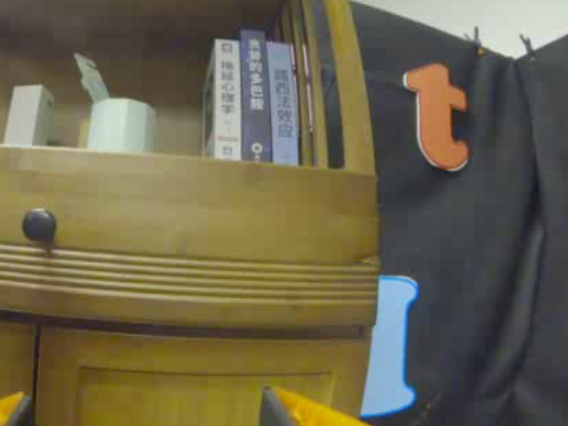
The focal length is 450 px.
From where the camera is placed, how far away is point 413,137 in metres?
1.148

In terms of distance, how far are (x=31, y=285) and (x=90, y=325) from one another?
0.051 meters

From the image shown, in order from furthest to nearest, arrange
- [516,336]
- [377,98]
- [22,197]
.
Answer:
1. [377,98]
2. [516,336]
3. [22,197]

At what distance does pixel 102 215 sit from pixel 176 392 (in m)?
0.148

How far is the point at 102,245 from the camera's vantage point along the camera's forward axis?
27.7cm

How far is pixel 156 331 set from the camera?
0.930 feet

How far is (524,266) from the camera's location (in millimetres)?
878

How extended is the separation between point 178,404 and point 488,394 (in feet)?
2.734

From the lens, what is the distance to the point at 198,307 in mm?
286

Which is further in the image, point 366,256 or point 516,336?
point 516,336

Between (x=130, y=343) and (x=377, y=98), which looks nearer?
(x=130, y=343)

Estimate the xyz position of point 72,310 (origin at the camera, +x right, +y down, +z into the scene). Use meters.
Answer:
(-0.133, 0.073, 0.257)

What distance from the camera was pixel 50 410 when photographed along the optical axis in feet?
0.795

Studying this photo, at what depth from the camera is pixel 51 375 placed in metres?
0.248

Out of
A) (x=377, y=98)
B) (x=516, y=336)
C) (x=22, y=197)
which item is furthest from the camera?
(x=377, y=98)

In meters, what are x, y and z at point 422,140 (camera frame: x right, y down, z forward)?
(0.377, -0.211, 1.142)

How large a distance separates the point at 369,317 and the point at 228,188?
0.494 ft

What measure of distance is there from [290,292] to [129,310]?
113 mm

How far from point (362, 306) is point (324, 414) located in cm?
19.6

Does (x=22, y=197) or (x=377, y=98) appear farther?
(x=377, y=98)

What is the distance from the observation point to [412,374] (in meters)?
0.969

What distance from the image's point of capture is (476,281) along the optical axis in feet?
3.218

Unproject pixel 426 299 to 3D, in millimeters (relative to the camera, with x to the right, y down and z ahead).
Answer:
(348, 223, 1010)
